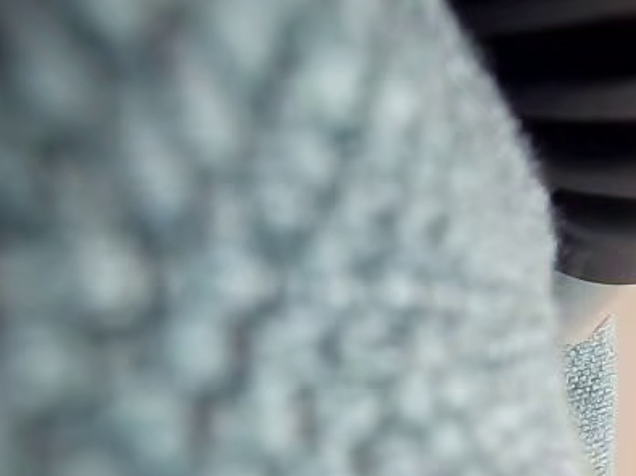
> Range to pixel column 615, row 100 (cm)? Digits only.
6.5
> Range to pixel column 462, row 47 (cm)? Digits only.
6.3
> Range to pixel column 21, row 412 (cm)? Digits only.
4.3
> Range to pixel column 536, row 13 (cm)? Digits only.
6.2
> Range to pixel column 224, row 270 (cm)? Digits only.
4.9
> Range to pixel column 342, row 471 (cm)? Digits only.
4.7
